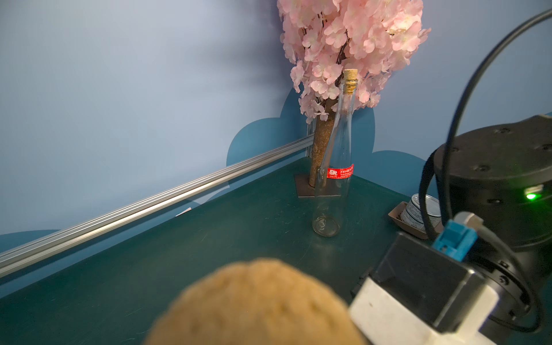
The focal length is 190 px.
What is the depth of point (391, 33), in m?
0.327
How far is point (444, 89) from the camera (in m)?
0.513
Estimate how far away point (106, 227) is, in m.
0.429
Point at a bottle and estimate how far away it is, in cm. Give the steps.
Position in the image: (336, 167)
Edge pixels: (323, 235), (355, 69)
Size in the image = sqrt((355 - 323)**2 + (235 - 69)**2) = 169 px
Real size ~ 33.9 cm
Depth = focal length * real size / size in the image = 190 * 33.9 / 169 = 38.1 cm
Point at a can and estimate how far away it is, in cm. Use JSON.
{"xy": [411, 216], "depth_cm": 48.3}
